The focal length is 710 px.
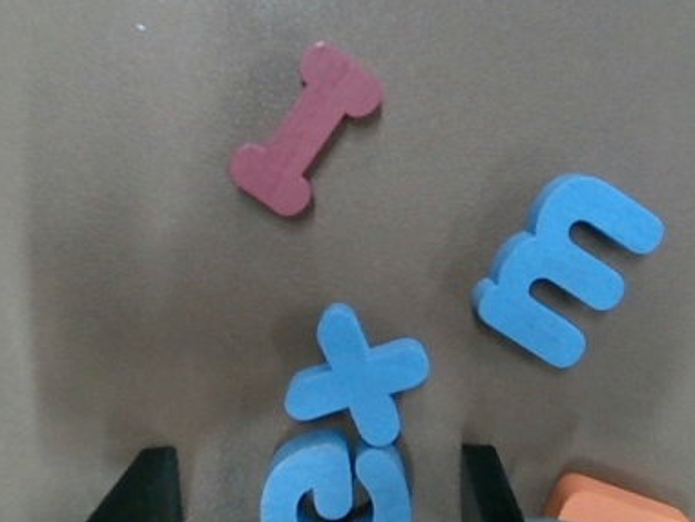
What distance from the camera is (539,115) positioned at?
142mm

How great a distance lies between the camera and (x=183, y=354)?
15.1 cm

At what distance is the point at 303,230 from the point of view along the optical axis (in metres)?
0.146

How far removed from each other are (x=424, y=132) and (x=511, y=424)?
6.6 centimetres

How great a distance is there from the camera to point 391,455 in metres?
0.149

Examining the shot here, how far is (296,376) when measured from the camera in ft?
0.489

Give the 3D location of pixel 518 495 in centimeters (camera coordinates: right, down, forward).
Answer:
(3.8, 5.2, 15.8)

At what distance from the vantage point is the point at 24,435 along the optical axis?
0.154m

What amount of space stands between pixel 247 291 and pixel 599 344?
76 mm

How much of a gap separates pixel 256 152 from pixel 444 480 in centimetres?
8.2

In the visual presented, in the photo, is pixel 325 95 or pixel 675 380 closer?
pixel 325 95

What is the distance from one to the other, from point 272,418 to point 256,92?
6.9cm

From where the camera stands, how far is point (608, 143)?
143 mm

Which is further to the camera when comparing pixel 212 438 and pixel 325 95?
pixel 212 438

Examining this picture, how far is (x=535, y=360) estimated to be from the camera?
0.152 metres

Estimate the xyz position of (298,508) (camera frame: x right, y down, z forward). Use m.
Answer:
(-0.010, 0.051, 0.151)

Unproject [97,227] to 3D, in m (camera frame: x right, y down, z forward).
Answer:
(-0.051, -0.007, 0.145)

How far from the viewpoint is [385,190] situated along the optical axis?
5.69 inches

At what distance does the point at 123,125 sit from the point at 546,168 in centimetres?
8.7

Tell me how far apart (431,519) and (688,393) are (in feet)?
0.206
